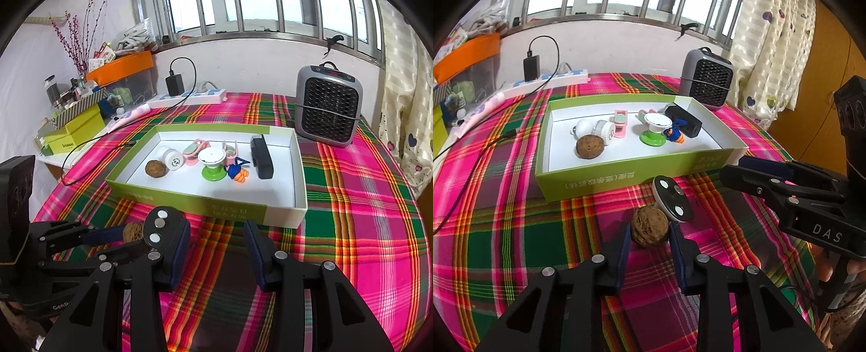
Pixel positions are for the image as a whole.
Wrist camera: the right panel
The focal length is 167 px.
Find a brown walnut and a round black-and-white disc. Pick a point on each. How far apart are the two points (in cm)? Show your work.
Brown walnut: at (649, 226), depth: about 10.9 cm
Round black-and-white disc: at (672, 197), depth: about 13.1 cm
Gap across the image: about 2.5 cm
Depth gap = 13.1 - 10.9 = 2.2 cm
Distance = sqrt(gap across the image^2 + depth gap^2) = sqrt(2.5^2 + 2.2^2) = 3.3 cm
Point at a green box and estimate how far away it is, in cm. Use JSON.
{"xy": [639, 180], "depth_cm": 15.2}
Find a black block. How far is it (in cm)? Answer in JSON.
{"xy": [691, 127], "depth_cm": 22.0}
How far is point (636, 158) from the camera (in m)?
0.130
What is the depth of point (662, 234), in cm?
10.9
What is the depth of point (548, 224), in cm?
11.5
